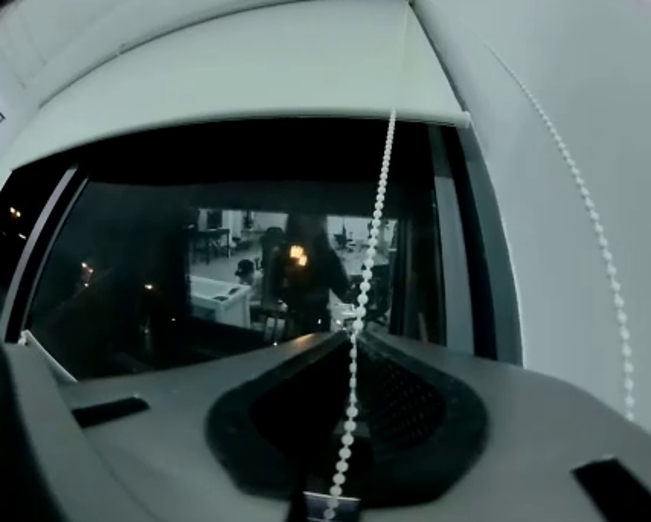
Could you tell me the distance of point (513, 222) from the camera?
0.21 m

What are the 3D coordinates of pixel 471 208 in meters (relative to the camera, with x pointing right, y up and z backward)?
(0.184, 0.062, -0.250)

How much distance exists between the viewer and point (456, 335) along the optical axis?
0.22 m

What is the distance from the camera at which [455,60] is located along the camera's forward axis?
317mm

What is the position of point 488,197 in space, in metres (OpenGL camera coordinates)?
(0.206, 0.075, -0.241)

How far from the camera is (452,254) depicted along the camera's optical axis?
0.25 meters

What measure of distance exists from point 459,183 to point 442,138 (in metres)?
0.10

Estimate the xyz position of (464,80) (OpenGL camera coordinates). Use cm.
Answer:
(24.8, 32.1, -29.1)

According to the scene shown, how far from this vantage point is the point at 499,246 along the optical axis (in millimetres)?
219

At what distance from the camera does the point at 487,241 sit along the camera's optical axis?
225 millimetres

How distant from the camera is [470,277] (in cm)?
24.0

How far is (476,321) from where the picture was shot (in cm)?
22.3

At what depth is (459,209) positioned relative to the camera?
0.27 m
